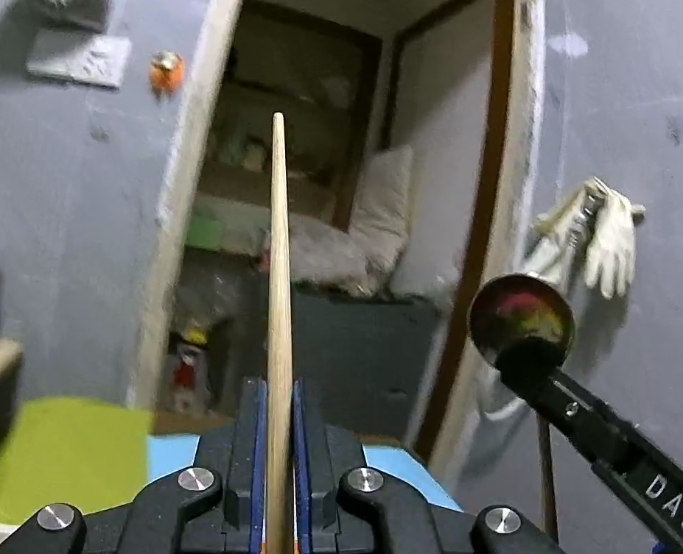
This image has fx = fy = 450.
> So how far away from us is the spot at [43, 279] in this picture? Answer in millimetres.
632 mm
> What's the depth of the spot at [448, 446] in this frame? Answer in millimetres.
1027 mm
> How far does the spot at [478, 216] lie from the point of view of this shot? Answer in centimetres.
107 cm
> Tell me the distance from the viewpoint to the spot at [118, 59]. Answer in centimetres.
62 cm
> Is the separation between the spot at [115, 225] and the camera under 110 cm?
yes
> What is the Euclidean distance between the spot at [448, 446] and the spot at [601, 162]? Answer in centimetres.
75 cm
